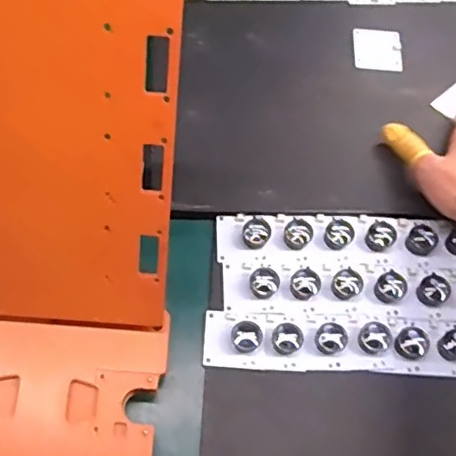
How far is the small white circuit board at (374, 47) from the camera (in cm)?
53.5
